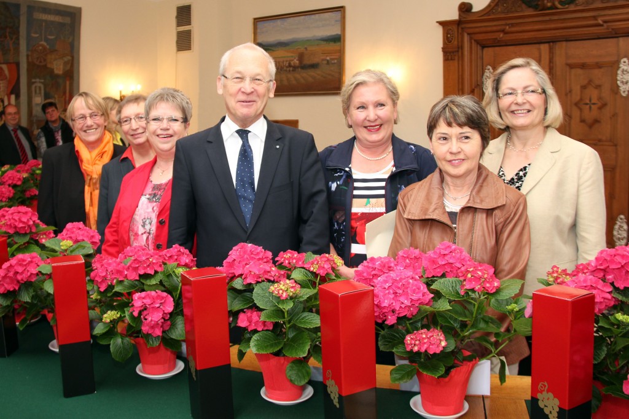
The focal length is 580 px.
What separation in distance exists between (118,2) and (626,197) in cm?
817

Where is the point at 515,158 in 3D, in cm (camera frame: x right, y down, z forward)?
(93, -24, 271)

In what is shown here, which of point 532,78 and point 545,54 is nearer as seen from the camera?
point 532,78

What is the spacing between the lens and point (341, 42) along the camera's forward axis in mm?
8289

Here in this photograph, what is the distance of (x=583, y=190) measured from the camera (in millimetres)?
2494

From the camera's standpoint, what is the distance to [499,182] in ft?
7.26

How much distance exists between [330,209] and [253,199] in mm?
402

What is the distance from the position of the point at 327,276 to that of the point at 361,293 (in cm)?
35

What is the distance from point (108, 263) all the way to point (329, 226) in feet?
3.80

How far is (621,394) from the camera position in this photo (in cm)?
135

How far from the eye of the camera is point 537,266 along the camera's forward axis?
2.51 metres

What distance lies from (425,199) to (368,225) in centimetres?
24

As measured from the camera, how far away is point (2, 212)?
231cm

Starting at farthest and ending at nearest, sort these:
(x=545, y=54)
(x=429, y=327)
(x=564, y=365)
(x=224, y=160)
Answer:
(x=545, y=54) > (x=224, y=160) > (x=429, y=327) > (x=564, y=365)

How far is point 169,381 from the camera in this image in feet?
5.65

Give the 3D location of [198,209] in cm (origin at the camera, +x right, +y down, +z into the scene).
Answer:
(-50, 0, 250)

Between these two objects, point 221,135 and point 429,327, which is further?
point 221,135

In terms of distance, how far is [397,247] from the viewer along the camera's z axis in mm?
2258

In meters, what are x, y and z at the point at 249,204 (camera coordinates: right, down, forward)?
(-0.28, -0.02, 2.47)

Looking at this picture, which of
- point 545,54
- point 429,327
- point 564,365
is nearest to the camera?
point 564,365

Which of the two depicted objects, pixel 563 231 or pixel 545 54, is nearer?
pixel 563 231

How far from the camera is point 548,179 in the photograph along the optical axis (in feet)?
8.31

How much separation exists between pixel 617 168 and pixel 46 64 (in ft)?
26.1
